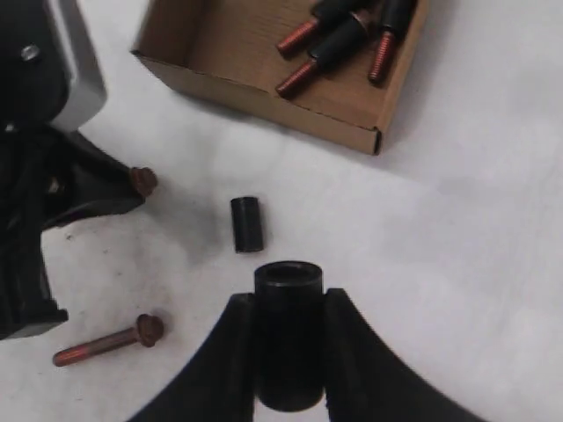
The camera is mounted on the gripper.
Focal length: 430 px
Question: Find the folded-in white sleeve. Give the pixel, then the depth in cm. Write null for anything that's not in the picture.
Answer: null

